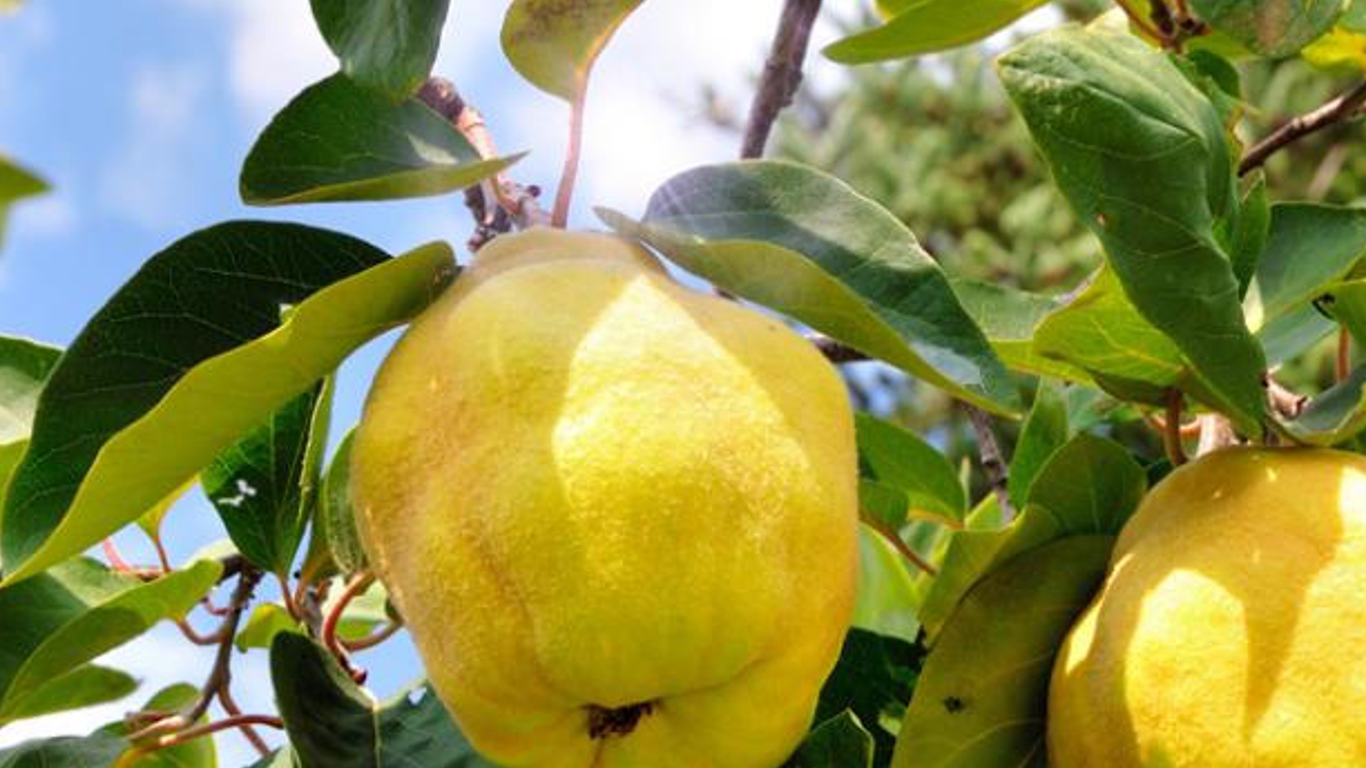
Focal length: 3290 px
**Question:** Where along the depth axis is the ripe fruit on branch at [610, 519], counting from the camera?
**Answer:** 48.0 centimetres

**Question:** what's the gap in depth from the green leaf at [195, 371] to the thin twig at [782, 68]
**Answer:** 16.2 centimetres

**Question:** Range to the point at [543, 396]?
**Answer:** 49.0 centimetres

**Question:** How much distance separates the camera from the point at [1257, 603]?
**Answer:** 52.7 centimetres

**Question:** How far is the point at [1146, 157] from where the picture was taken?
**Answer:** 52.7 centimetres

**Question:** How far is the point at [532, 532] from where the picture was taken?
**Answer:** 48.1 centimetres

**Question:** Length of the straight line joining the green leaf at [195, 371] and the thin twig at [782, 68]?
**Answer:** 19.6 centimetres

